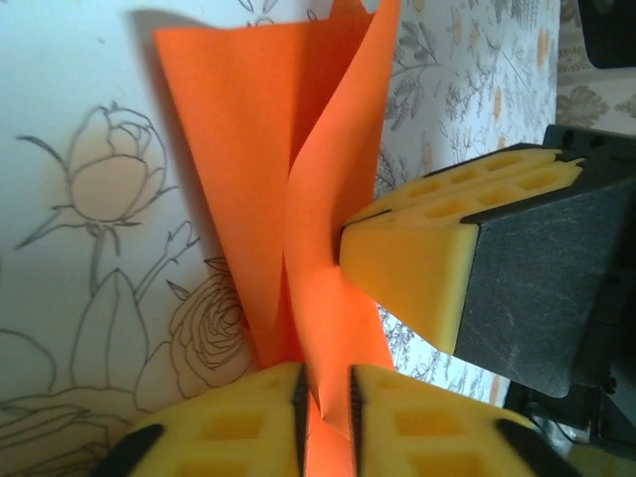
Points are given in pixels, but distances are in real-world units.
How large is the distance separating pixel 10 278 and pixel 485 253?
8.6 cm

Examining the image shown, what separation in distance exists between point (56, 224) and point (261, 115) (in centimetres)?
4.5

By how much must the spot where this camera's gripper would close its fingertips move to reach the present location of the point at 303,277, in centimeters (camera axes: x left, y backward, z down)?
(0.6, -0.6, -2.4)

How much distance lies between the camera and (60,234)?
5.7 centimetres

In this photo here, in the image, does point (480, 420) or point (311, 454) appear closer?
point (480, 420)

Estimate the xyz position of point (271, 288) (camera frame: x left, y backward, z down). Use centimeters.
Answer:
(1.1, -9.0, 1.1)

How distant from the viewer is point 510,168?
11.0 centimetres

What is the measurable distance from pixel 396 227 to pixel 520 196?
3.0cm

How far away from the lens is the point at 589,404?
394 mm

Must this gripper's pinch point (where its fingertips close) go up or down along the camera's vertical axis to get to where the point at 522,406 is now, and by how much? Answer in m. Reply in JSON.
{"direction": "down", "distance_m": 0.155}

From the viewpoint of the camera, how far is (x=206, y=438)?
0.205 feet

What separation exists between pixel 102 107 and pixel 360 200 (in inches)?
2.92

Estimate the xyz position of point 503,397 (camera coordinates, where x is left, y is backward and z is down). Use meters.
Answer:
(-0.186, -0.392, 0.162)

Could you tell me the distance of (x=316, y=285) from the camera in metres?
0.104

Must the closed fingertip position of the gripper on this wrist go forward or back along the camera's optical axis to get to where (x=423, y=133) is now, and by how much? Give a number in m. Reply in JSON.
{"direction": "forward", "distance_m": 0.069}

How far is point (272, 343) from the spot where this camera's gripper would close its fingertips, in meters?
0.016

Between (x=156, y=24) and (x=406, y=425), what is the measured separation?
0.083 metres

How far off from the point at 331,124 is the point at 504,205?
46 millimetres

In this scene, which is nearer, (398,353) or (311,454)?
(311,454)

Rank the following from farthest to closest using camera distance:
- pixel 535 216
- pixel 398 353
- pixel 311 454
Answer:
pixel 398 353 > pixel 311 454 > pixel 535 216

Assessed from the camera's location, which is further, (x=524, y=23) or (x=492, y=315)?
(x=524, y=23)

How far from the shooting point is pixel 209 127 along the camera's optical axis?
7.2 cm

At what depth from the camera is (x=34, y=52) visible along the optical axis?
0.052 m

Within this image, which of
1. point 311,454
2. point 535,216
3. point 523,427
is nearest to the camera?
point 523,427

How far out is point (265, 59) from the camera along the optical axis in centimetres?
8.3

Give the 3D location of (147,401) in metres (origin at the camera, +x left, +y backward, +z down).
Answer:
(0.032, -0.071, 0.030)

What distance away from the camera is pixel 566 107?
1.812ft
